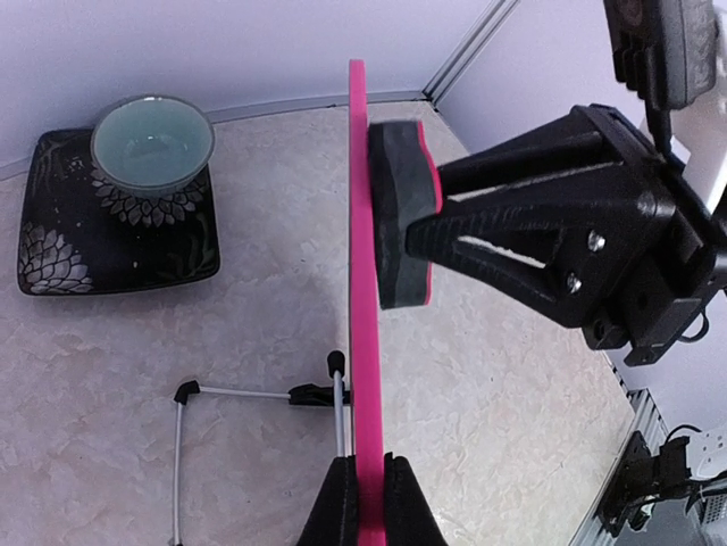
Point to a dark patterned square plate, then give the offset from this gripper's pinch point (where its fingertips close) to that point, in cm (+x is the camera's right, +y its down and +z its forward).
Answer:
(68, 243), offset (-27.4, -7.8, 20.6)

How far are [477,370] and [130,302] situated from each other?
0.39 metres

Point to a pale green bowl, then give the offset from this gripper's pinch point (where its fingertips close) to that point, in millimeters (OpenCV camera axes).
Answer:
[151,139], offset (-216, -186, 257)

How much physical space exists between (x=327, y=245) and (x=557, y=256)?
1.084 feet

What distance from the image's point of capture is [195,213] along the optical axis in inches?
14.53

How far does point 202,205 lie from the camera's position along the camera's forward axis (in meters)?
0.37

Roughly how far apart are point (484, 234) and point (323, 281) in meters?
0.30

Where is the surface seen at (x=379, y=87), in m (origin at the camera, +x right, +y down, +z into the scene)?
(0.027, -0.327, 0.654)

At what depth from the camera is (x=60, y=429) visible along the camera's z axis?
241 millimetres

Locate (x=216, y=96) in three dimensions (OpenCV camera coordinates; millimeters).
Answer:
(-191, -228, 459)

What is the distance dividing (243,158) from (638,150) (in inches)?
16.66

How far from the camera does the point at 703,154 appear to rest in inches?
3.79

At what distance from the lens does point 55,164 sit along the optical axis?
31.7 cm

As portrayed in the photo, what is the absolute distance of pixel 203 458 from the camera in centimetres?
28.8

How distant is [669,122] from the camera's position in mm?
103

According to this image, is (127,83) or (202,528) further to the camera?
(127,83)

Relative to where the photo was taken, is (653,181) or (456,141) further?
(456,141)

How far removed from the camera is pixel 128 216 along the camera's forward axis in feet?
1.12

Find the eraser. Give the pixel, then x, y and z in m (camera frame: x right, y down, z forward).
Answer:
[400, 217], at (0.011, -0.017, 0.123)

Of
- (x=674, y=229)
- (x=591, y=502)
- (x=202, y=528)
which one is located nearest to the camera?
(x=674, y=229)
